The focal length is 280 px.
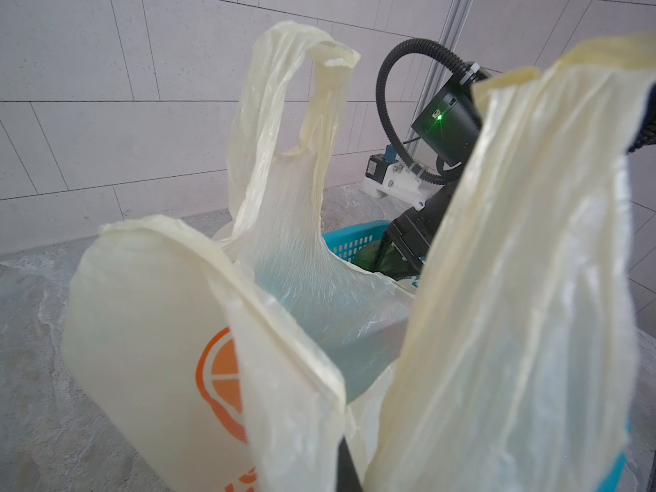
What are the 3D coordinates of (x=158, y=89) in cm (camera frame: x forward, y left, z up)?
(42.0, 25.9, 22.4)

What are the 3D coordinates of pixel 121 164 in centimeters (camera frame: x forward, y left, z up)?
(44.4, 33.8, 12.4)

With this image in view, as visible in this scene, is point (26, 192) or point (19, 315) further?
point (26, 192)

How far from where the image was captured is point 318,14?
1.635 ft

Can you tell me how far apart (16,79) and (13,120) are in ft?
0.16

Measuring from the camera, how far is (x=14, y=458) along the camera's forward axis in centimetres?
23.5

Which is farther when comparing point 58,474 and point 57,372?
point 57,372

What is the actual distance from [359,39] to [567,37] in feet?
1.28

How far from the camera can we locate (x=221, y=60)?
44.9cm

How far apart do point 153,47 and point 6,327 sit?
39.0cm

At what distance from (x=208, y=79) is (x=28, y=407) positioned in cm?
46.2

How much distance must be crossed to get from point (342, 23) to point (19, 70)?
0.49 m

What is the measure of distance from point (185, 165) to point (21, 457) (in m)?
0.42

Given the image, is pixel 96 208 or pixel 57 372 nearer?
pixel 57 372

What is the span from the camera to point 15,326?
31.9cm

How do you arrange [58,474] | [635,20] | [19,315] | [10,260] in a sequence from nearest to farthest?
[58,474]
[19,315]
[10,260]
[635,20]

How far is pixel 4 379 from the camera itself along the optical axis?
0.915 feet

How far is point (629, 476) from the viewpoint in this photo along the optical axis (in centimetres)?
33.3

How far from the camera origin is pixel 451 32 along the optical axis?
67.3cm

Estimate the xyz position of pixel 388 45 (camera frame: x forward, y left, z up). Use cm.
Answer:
(61.7, -13.1, 41.0)

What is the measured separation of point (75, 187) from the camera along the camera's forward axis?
1.389 ft

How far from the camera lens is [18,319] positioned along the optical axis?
0.33 metres

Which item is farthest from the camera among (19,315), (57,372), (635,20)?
(635,20)
